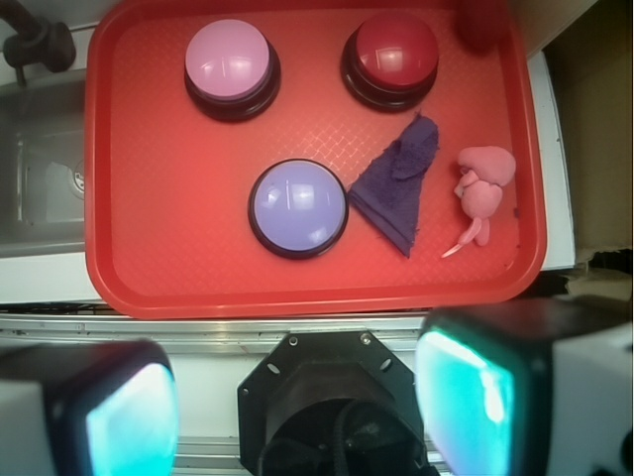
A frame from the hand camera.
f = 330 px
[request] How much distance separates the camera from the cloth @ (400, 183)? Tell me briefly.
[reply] Close to 0.289 metres.
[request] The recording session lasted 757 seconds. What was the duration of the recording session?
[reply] 757 seconds.
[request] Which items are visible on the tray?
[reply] The tray holds pink, red and lavender dome-shaped buttons, a purple cloth, a pink soft toy and a dark red object at the top right.
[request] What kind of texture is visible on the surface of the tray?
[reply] A fine crosshatched texture.
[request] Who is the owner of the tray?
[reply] The photo cannot show that.
